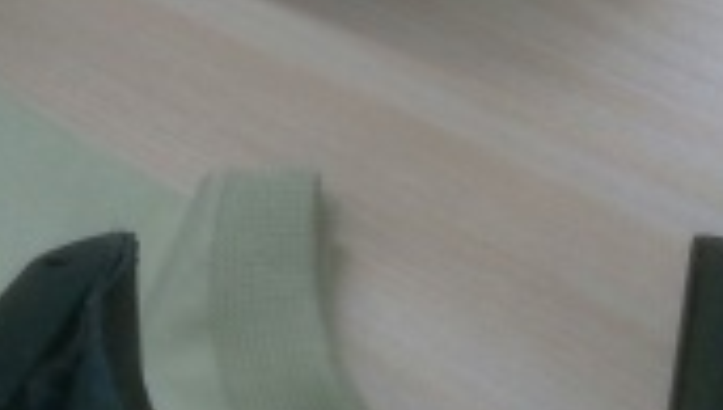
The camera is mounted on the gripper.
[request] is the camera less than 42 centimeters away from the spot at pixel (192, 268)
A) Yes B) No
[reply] A) Yes
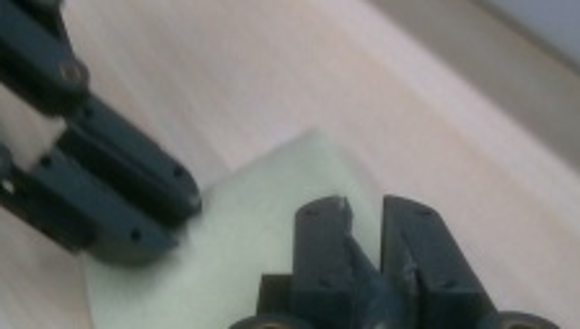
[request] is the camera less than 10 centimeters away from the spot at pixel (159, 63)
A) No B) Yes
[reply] A) No
